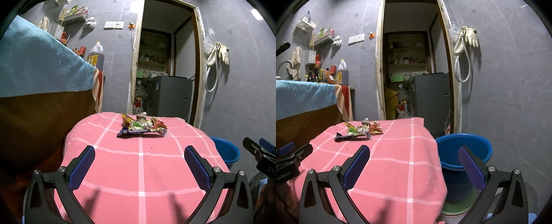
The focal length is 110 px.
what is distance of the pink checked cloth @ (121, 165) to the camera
Looks like 18.4 centimetres.

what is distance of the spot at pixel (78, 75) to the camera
Looks like 29.7 centimetres.

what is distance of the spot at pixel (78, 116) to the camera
Looks like 36.6 centimetres.

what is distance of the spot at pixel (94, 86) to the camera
Looks like 51.7 centimetres.

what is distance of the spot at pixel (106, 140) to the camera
Looks like 25.9 centimetres.

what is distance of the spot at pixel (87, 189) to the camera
Looks like 11.7 centimetres.

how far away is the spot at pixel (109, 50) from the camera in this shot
Close to 73.1 centimetres.

